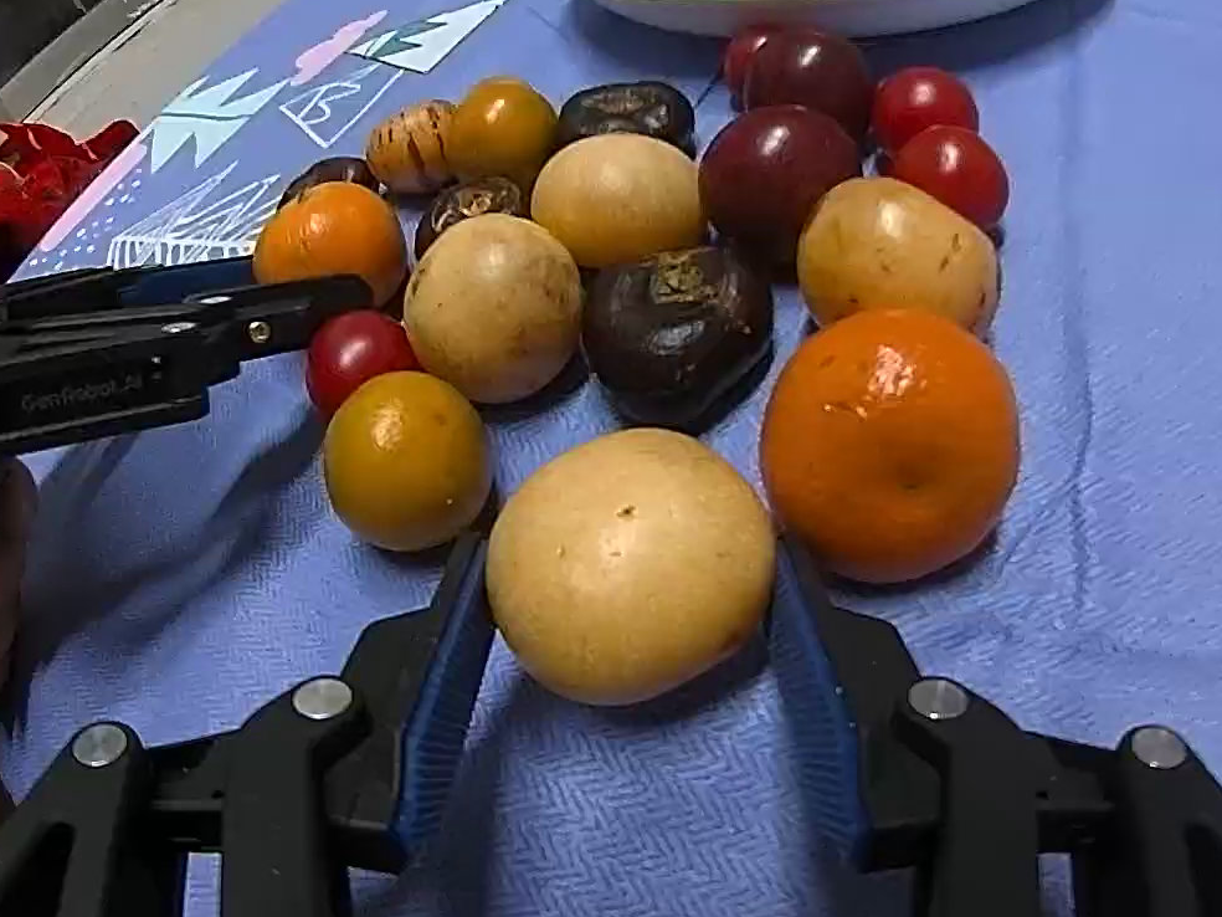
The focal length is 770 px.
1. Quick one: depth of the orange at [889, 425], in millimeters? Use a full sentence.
The camera sees the orange at [889, 425] at a depth of 105mm.
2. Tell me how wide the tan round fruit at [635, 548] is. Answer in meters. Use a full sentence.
The breadth of the tan round fruit at [635, 548] is about 0.043m.
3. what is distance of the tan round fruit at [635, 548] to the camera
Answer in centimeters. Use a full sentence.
Along the camera's viewing axis, the tan round fruit at [635, 548] is 10.2cm out.
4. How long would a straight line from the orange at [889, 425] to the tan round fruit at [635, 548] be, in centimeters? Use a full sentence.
A string stretched from the orange at [889, 425] to the tan round fruit at [635, 548] would measure 4.0cm.
